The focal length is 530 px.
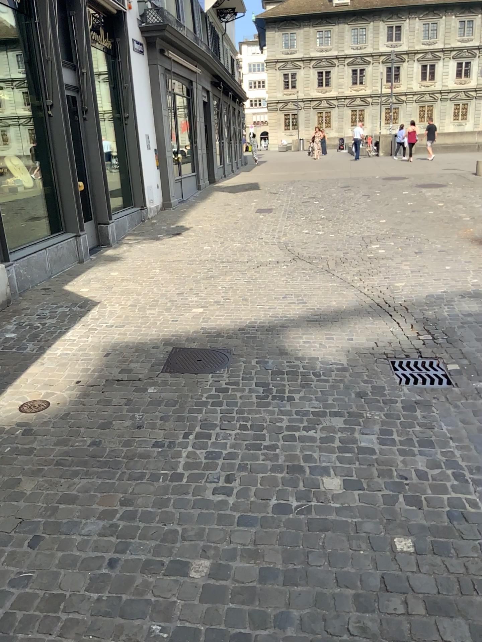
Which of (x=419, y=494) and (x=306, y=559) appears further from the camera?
(x=419, y=494)

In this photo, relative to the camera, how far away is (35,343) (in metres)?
4.53

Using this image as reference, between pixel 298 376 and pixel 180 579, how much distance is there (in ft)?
6.68

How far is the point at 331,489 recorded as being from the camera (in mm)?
2602

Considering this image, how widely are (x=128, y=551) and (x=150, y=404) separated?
1.35 m

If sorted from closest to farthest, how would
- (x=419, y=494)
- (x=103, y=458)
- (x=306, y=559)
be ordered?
(x=306, y=559), (x=419, y=494), (x=103, y=458)

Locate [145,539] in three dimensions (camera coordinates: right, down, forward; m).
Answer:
(-0.40, 0.96, 2.28)

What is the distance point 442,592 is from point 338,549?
410 millimetres

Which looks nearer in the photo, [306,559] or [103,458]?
[306,559]

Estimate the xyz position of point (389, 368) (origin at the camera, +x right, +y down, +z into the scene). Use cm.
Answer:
(112, 41, 400)

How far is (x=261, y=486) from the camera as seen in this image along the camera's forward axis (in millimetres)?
2639

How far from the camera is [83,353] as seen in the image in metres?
4.30

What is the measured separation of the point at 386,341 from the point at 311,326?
0.71 metres

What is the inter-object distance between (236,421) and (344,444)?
0.67 meters

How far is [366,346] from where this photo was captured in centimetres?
446

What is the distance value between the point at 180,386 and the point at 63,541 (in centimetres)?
158

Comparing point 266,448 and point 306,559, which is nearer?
point 306,559

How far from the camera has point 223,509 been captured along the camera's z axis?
247 centimetres

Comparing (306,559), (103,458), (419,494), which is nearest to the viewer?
(306,559)

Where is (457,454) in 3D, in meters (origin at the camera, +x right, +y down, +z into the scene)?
(1.15, 0.74, 2.83)

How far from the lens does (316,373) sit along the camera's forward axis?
394 centimetres

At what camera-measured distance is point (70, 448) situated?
2.98 meters

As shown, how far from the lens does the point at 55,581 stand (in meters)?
2.06
